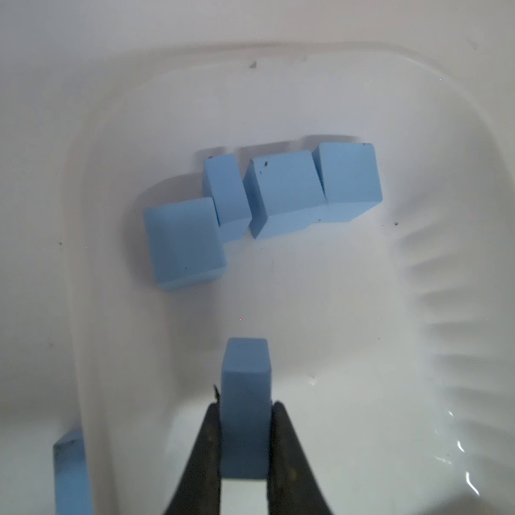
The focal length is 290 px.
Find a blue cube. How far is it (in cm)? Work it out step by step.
Position in the image: (186, 252)
Edges: (149, 251), (220, 236)
Size in pixels = sqrt((220 - 149)**2 + (251 - 236)**2) = 73 px
Physical size ~ 2.9 cm
Distance from the camera = focal length * physical size / size in pixels = 290 * 2.9 / 73 = 11.5 cm
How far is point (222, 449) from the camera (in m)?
0.08
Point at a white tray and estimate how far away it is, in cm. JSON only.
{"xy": [444, 389], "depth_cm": 15.5}
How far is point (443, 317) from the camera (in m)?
0.16
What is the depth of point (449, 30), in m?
0.22
